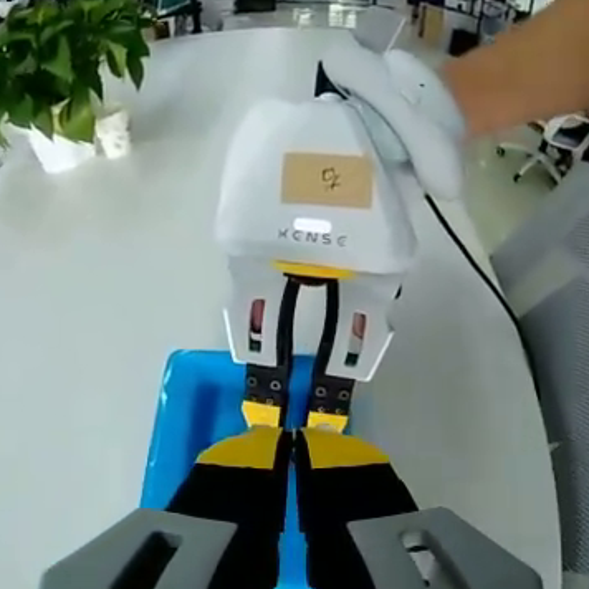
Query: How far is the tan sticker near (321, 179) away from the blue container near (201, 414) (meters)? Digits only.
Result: 0.214
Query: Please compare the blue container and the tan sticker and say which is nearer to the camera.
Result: tan sticker
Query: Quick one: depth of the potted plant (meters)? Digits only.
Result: 0.346
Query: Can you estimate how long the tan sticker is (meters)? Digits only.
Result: 0.025
